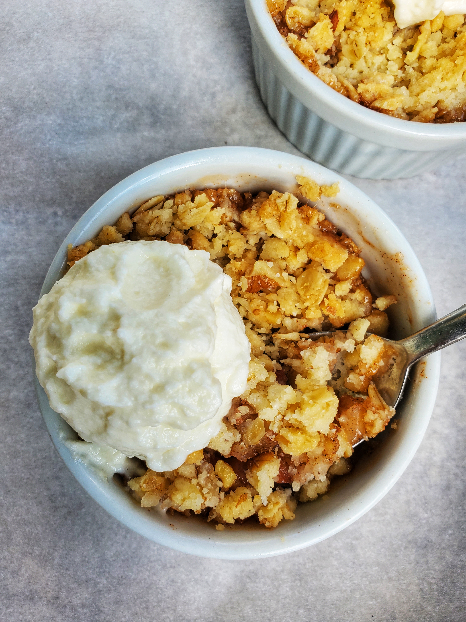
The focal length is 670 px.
**What's the ramekin rim seen at (208, 542)'s width?**
It measures about 3.7 inches.

**Do you know how wide the apple crumble seen at (284, 350) is?**
My estimate is 3.1 inches.

**How far is the ramekin rim seen at (208, 542) from me, looking through this camera?**
Roughly 6.2 inches.

**Would you mind estimating how wide the dollop of whipped cream seen at (143, 349) is?**
I'd put it at 1.9 inches.

